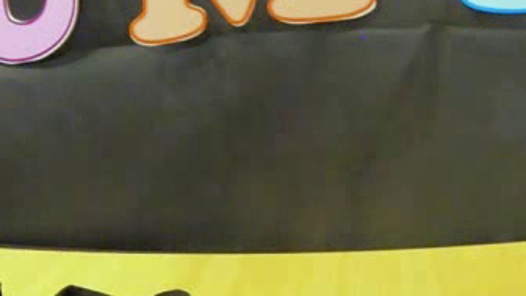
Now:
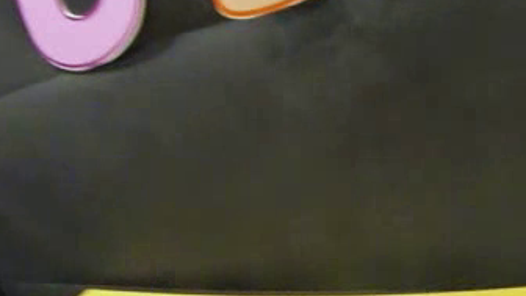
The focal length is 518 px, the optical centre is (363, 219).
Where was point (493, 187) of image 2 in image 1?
[297, 181]
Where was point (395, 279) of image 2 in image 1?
[223, 246]
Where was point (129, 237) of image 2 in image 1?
[26, 202]
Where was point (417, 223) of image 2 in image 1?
[242, 203]
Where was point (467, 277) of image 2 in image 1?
[275, 248]
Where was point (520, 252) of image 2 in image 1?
[314, 230]
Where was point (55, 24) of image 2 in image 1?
out of view
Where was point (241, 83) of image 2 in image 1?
[134, 92]
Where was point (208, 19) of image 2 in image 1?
[121, 41]
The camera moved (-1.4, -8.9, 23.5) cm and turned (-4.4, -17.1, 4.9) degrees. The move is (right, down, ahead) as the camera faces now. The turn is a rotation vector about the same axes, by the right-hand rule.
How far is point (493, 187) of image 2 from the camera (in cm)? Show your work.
In image 1: (297, 181)
Lens distortion: too large to triangulate
Estimated depth ~ 54.1 cm
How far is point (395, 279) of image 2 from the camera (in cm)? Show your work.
In image 1: (223, 246)
Lens distortion: too large to triangulate
Estimated depth ~ 63.2 cm
